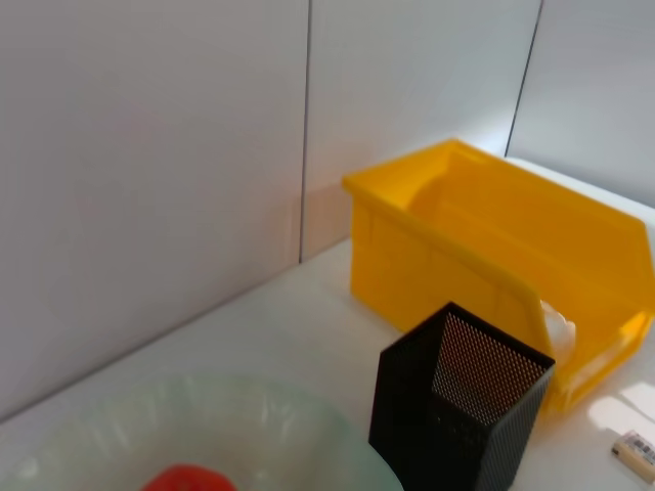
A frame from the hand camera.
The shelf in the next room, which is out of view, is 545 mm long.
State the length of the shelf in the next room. The shelf in the next room is 545 mm long.
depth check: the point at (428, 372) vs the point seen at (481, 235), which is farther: the point seen at (481, 235)
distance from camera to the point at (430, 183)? about 22.7 inches
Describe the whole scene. Several objects sit on a white surface in front of pale wall panels. A yellow plastic bin stands behind a black mesh holder, and a pale bowl holding something red is in the foreground. A small beige item lies near the right edge, close to some bright patches of light.
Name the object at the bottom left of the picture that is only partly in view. A pale, translucent bowl.
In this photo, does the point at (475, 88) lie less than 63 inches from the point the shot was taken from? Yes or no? yes
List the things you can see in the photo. There is a yellow plastic bin with something whitish in it, a black mesh holder, a pale bowl with a red object in it, and a small beige item at the right edge.
